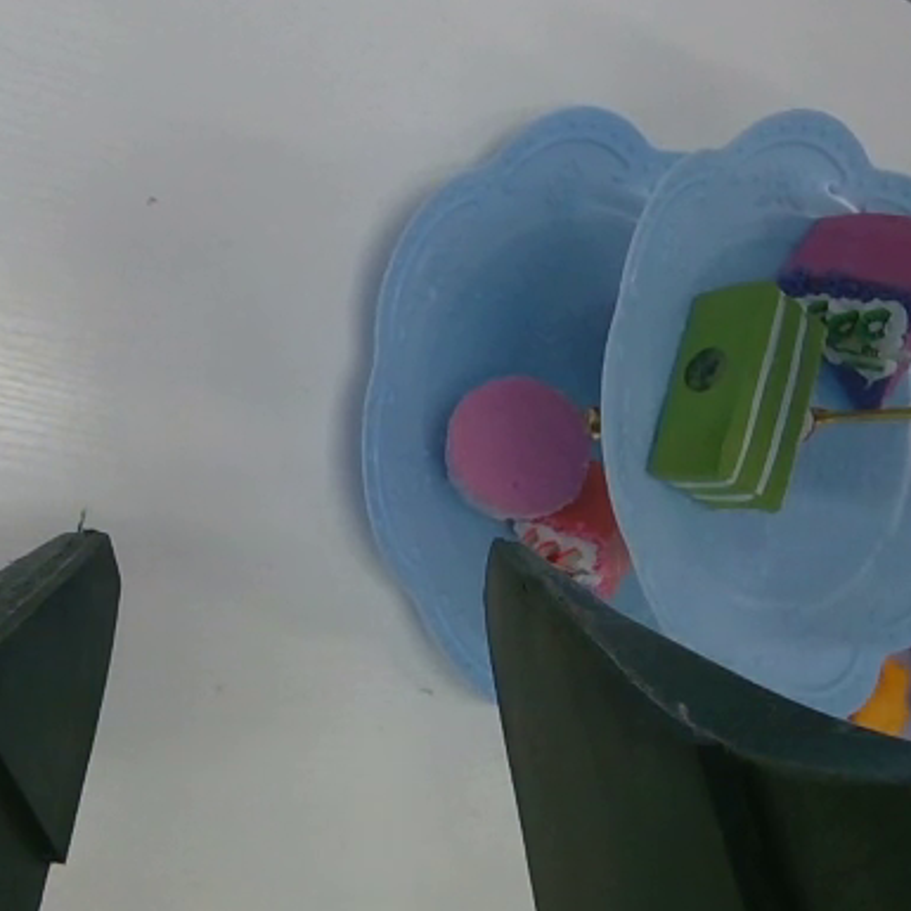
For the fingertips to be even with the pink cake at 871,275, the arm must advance 153 mm.
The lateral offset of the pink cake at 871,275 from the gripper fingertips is 180 mm right.
